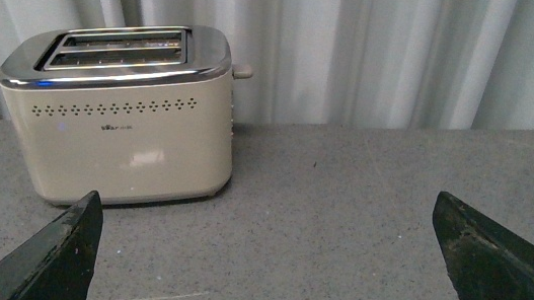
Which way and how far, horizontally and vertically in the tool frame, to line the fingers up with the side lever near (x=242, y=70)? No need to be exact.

right: 0.01 m, down: 0.15 m

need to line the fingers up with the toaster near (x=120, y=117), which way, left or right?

left

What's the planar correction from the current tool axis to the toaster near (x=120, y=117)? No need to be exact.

left: 0.12 m, down: 0.15 m

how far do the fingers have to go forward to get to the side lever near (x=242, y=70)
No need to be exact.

around 0.40 m

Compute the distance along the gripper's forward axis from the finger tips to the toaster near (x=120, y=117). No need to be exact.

around 0.29 m

